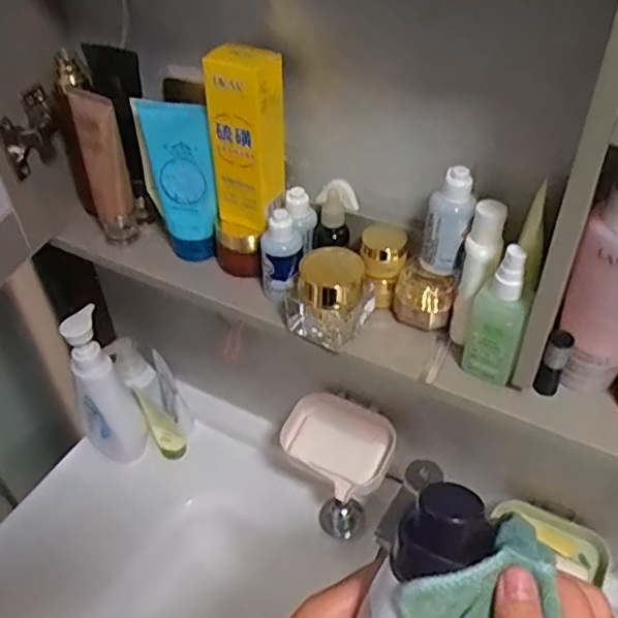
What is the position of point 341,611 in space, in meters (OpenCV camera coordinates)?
(0.019, 0.179, 0.379)

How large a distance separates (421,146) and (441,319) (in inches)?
6.46

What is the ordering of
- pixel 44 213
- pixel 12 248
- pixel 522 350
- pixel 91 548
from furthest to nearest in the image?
pixel 91 548
pixel 44 213
pixel 12 248
pixel 522 350

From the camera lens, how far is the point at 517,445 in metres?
0.844

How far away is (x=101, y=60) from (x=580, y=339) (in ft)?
1.634

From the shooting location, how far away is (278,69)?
527 millimetres

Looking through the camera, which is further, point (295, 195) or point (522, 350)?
point (295, 195)

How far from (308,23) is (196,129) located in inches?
5.30

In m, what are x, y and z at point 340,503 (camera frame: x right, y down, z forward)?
(0.039, 0.243, 0.795)

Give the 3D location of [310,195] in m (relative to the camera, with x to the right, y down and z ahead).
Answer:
(0.001, -0.108, 0.609)

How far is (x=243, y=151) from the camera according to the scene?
55.5 cm

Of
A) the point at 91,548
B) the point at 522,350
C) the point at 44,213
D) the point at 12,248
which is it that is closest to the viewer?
the point at 522,350

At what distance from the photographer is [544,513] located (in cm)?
73.8

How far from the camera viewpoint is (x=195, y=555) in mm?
853

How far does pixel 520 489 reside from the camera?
0.787 metres

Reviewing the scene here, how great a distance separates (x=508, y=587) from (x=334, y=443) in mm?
509

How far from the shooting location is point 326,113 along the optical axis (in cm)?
58.2

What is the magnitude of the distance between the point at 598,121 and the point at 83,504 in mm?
813

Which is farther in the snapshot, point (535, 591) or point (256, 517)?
point (256, 517)

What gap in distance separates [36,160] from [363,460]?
51.6 cm

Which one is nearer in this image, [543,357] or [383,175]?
[543,357]

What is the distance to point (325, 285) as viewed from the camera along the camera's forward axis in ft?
1.767

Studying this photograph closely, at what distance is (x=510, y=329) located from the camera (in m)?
0.484
